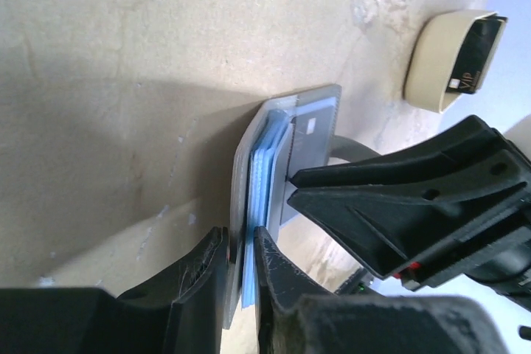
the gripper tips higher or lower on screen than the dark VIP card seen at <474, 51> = Lower.
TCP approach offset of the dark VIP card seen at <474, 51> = 29.9 centimeters.
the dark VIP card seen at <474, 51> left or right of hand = Right.
